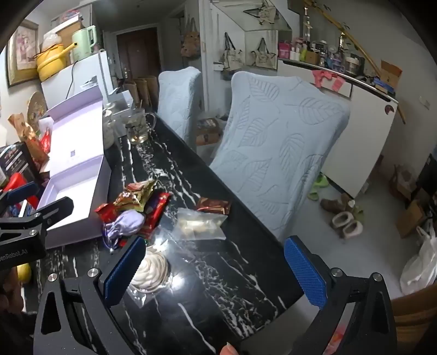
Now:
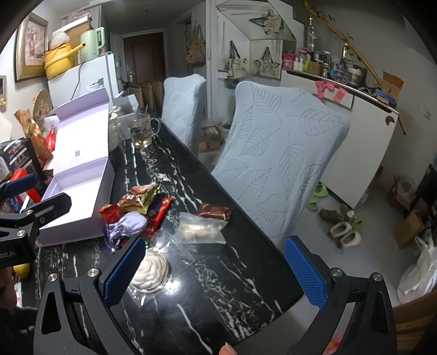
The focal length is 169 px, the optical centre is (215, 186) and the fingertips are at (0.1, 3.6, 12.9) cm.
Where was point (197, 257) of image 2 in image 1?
[197, 253]
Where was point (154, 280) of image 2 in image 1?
[154, 280]
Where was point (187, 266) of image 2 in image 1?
[187, 264]
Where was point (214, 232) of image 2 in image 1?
[213, 228]
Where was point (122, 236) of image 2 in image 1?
[120, 235]
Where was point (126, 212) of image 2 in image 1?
[123, 211]
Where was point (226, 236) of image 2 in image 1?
[225, 231]
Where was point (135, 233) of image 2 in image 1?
[133, 232]
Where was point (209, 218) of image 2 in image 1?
[208, 213]
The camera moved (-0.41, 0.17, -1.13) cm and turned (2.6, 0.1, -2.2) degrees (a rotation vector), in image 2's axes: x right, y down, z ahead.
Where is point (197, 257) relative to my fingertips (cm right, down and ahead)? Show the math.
Same point in image 1: (197, 253)
Lens distortion: small
Corrected for the turn = (197, 253) rotated by (-2.6, -0.1, 2.2) degrees = (194, 261)
Disparity in y = 261 - 257 = 4 px, too small to triangulate
Depth by eye ≈ 26.0 cm
Right of the camera ≈ -2.8 cm
Down from the camera ≈ 11.7 cm
From the fingertips = (right, down, depth) - fingertips = (-2.8, 11.7, 26.0) - (0.1, 3.6, 12.9) = (-2.9, 8.1, 13.1) cm
If I closed now, would that point be between the fingertips? no
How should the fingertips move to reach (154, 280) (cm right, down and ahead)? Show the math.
Same point in image 1: (154, 280)
Lens distortion: too large to triangulate
Depth by eye ≈ 21.6 cm
Right of the camera ≈ -9.3 cm
Down from the camera ≈ 14.4 cm
From the fingertips = (right, down, depth) - fingertips = (-9.3, 14.4, 21.6) - (0.1, 3.6, 12.9) = (-9.4, 10.8, 8.7) cm
If I closed now, would that point be between the fingertips? no
